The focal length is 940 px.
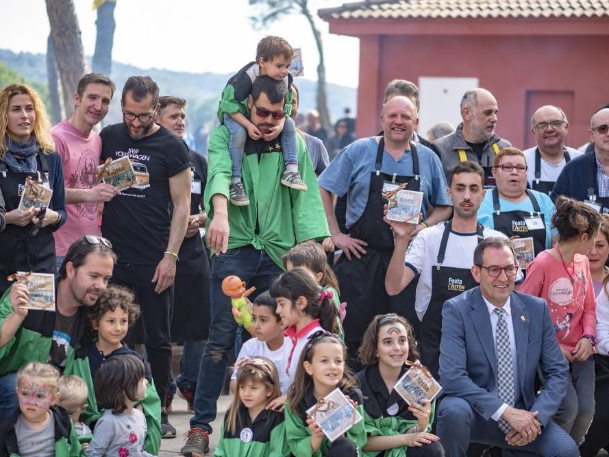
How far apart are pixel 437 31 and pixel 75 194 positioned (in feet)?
52.2

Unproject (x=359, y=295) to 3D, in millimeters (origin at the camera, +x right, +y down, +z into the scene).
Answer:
(366, 443, 6186)

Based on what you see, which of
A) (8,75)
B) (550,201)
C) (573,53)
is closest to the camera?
(550,201)

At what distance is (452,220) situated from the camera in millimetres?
5841

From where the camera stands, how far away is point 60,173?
5.73 m

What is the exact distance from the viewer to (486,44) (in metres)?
20.7

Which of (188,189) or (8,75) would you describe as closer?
(188,189)

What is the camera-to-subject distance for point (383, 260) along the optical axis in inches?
244

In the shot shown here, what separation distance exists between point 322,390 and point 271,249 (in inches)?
46.9

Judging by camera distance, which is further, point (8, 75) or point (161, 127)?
point (8, 75)

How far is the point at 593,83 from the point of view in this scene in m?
19.8

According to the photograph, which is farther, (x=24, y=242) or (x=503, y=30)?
(x=503, y=30)

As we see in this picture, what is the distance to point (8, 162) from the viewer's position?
18.2ft

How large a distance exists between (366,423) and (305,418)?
368 millimetres

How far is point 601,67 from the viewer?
64.8ft

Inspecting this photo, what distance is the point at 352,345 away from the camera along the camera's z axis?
20.9 ft

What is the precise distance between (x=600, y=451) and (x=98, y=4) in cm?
1355

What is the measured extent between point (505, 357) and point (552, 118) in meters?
2.46

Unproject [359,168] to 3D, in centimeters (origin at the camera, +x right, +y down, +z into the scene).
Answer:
(37, -40, 625)

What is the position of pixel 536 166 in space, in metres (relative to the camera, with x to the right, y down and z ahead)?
(1.75, -0.47, 7.07)

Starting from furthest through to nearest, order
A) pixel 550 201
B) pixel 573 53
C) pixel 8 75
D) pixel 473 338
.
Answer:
1. pixel 8 75
2. pixel 573 53
3. pixel 550 201
4. pixel 473 338

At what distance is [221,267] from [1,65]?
25346mm

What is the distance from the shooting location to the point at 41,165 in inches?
221
